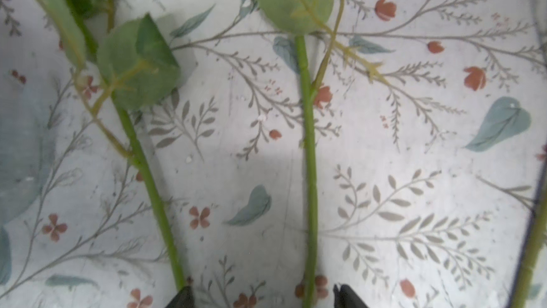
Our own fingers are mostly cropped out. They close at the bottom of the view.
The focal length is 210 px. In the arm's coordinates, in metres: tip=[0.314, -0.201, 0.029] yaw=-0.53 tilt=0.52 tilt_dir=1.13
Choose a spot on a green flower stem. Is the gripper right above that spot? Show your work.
Green flower stem: at (300, 46)
Spot straight below the gripper: (264, 282)
Offset right in the picture ≈ 0.020 m
Offset up in the picture ≈ 0.115 m
Picture right, in the arm's axes = (cos(yaw), sin(yaw)) = (cos(-0.53), sin(-0.53)) = (0.863, -0.506)
Picture up, in the arm's axes = (-sin(yaw), cos(yaw)) = (0.506, 0.863)
Move = offset right × picture right + offset up × picture up = 0.020 × (0.863, -0.506) + 0.115 × (0.506, 0.863) = (0.075, 0.089) m
Goal = tip + move = (0.314, -0.201) + (0.075, 0.089) = (0.389, -0.112) m
Length of the move = √(0.075² + 0.089²) = 0.116 m
Lined up (within 0.02 m)? 0.116 ≥ 0.02, so no
